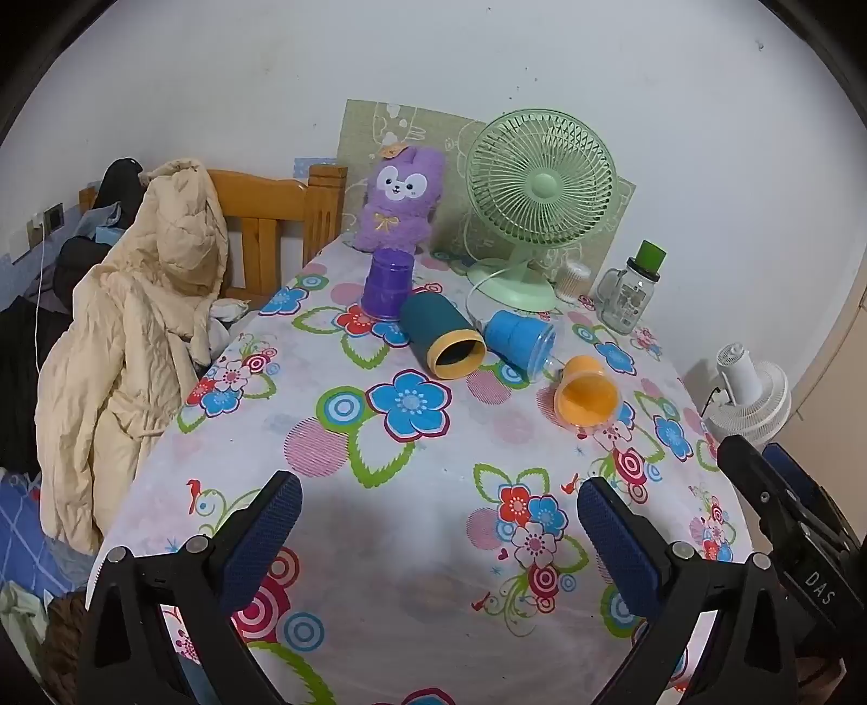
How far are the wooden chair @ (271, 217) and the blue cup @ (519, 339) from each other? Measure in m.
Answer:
0.572
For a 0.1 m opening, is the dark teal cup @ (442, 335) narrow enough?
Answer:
Yes.
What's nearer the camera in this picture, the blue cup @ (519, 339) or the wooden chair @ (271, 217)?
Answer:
blue cup
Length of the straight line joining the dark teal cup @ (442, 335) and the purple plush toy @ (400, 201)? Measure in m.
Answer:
0.321
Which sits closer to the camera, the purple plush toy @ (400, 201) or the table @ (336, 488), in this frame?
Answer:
table
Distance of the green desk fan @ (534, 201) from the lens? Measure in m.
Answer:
0.393
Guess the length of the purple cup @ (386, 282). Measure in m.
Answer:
0.092
